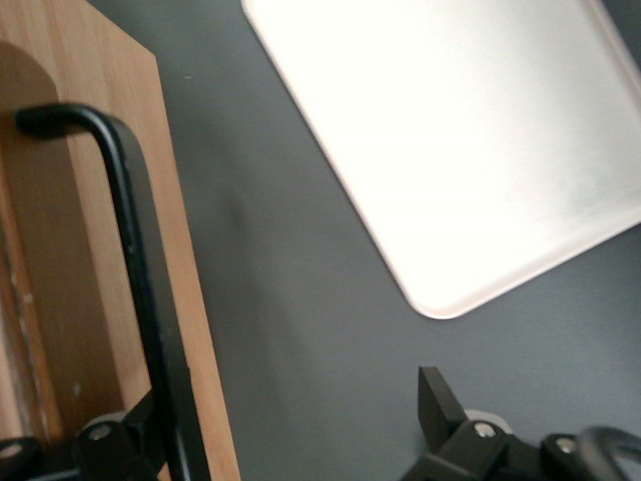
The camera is 14.9 inches above the tabletop.
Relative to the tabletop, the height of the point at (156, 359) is 10.9 inches.
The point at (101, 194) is 9.1 inches above the tabletop.
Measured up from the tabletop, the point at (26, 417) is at 11.3 inches.
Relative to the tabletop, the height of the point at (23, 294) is 11.0 inches.
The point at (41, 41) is 9.7 inches above the tabletop.
